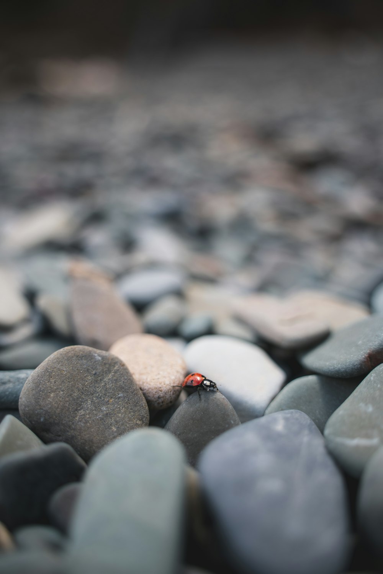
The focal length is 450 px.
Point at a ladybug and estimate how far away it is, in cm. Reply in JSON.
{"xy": [199, 382], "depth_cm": 9.0}
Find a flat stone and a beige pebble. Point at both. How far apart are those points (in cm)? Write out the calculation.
Flat stone: at (298, 317), depth: about 12.7 cm
Beige pebble: at (153, 367), depth: about 9.9 cm
Gap across the image: about 4.0 cm
Depth gap = 12.7 - 9.9 = 2.8 cm
Distance = sqrt(gap across the image^2 + depth gap^2) = sqrt(4.0^2 + 2.8^2) = 4.9 cm
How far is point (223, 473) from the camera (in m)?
0.070
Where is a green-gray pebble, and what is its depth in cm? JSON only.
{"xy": [314, 397], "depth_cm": 9.3}
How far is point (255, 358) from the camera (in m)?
0.109
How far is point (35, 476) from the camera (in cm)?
7.4
